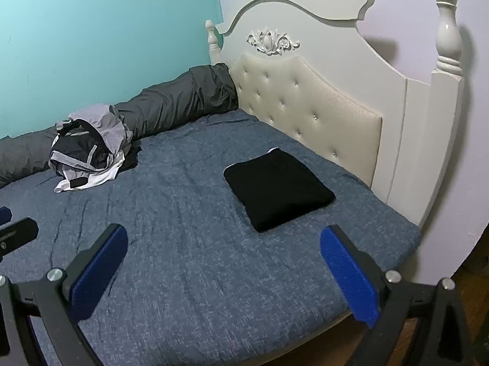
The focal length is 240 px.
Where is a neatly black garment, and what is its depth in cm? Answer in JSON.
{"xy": [277, 189], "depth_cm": 59.9}
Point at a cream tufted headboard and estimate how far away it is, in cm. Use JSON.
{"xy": [302, 67], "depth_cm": 67.8}
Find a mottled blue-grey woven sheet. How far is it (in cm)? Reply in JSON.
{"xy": [204, 291], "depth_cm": 42.8}
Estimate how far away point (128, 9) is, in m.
1.10
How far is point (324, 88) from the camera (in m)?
0.62
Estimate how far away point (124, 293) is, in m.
0.44
